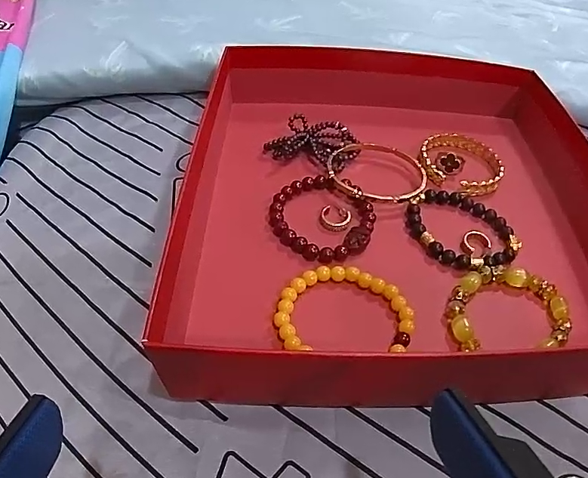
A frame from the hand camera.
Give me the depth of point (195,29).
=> 0.355 m.
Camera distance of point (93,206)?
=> 0.265 m.
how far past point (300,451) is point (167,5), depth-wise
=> 0.227 m.
